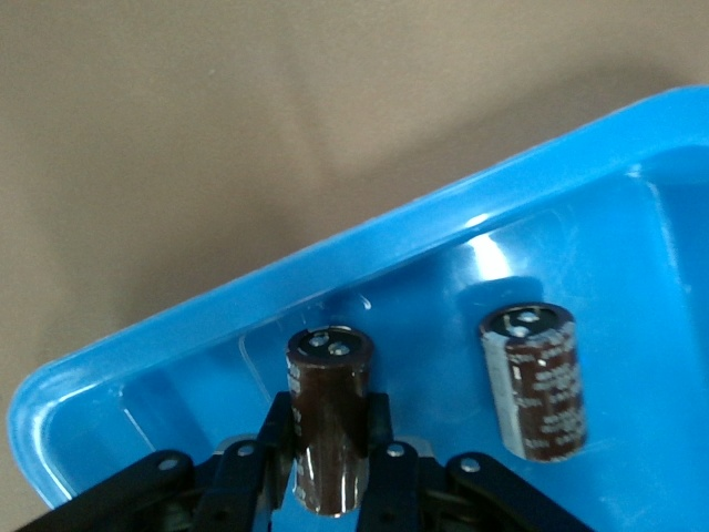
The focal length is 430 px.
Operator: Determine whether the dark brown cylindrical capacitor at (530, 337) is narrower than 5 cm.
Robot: Yes.
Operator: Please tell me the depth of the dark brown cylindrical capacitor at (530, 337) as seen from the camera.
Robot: Around 13.1 cm.
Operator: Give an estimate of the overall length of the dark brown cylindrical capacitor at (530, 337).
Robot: 5.2 cm.
